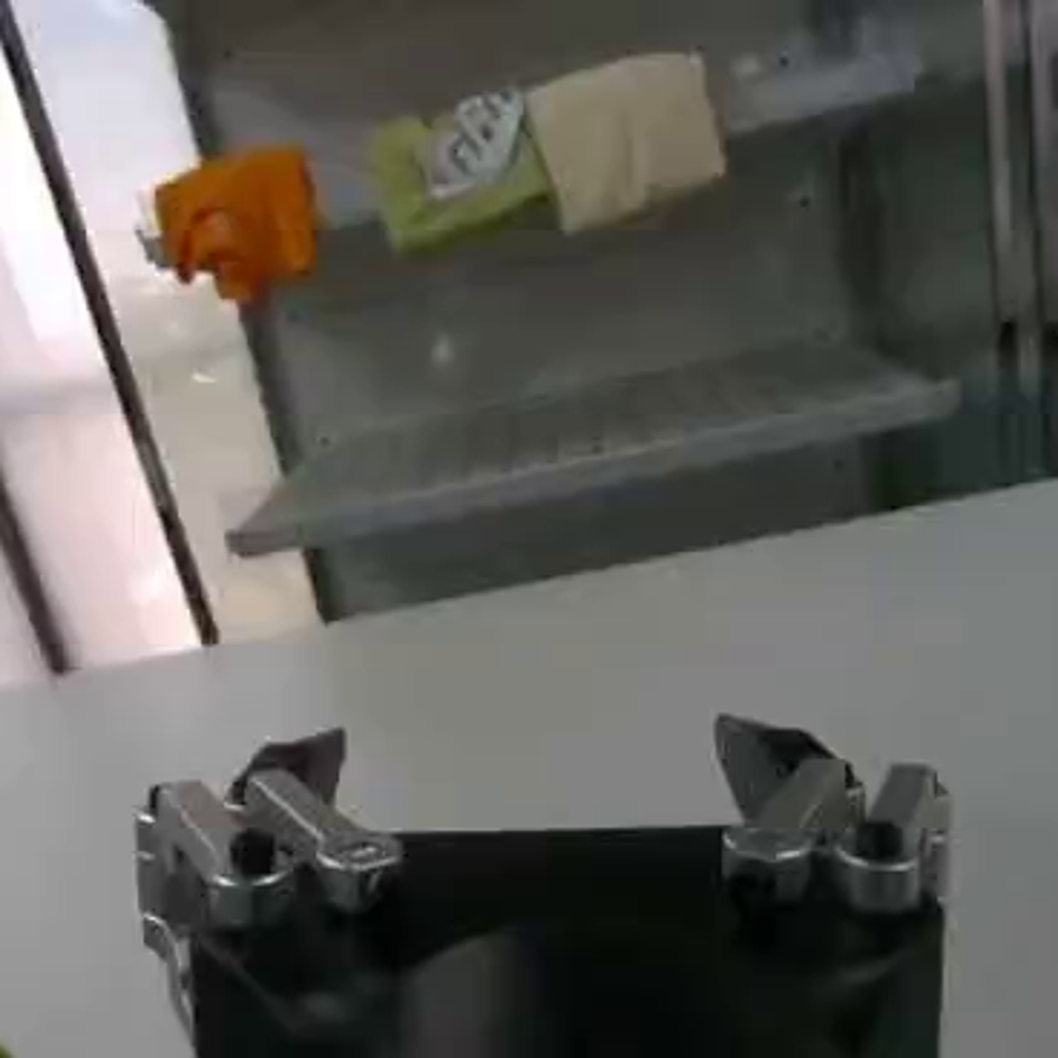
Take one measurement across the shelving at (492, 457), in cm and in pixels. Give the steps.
Real size ≈ 86.2 cm
Edges: (267, 504), (909, 373)
Size in the image = √((909 − 267)² + (504 − 373)²) = 655 px
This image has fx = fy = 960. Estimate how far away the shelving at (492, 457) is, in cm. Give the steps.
Depth = focal length × real size / size in the image = 960 × 86.2 / 655 = 126.3 cm
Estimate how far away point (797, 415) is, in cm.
113.7
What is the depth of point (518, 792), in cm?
41.4
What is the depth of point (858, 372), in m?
1.264
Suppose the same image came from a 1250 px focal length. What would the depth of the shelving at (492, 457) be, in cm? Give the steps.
Depth = focal length × real size / size in the image = 1250 × 86.2 / 655 = 164.5 cm
